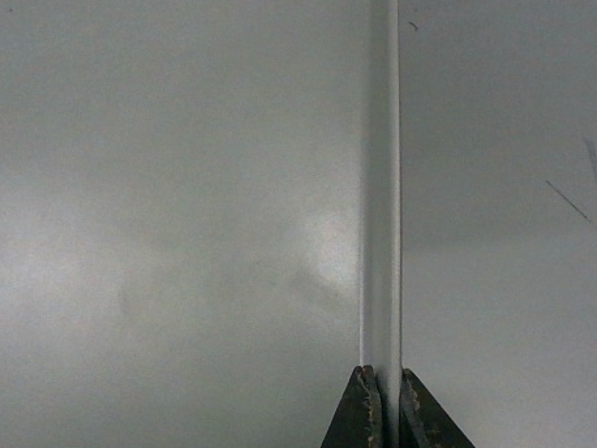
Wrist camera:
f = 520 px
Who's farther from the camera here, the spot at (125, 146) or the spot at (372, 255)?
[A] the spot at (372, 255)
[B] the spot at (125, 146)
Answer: [B]
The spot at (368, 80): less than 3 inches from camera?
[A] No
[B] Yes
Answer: [A]
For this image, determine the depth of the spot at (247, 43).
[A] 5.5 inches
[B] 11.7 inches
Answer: [A]
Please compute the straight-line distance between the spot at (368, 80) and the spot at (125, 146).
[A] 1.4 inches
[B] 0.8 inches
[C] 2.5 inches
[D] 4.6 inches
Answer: [C]
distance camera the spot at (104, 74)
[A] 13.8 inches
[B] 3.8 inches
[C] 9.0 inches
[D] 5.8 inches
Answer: [D]
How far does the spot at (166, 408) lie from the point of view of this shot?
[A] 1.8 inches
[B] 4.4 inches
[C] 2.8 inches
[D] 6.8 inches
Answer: [B]
